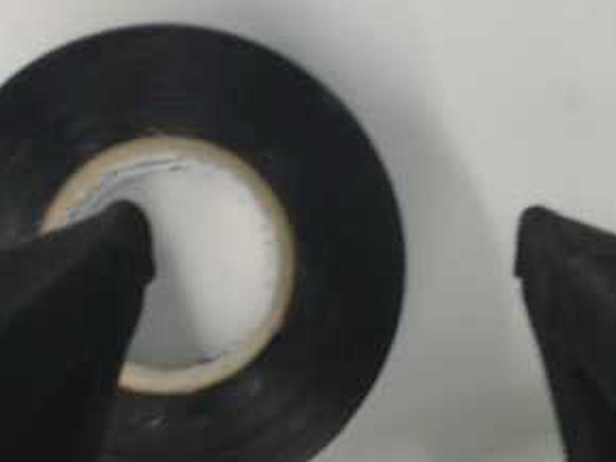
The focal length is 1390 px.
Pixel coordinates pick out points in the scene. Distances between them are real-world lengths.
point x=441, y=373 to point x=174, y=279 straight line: 1.8 inches.
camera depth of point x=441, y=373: 8.9 inches.
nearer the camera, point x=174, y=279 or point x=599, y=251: Point x=599, y=251.
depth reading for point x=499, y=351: 8.9 inches.
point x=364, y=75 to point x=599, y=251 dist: 4.1 inches.
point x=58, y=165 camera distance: 8.0 inches.
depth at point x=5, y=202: 7.9 inches.
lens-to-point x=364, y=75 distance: 9.0 inches.
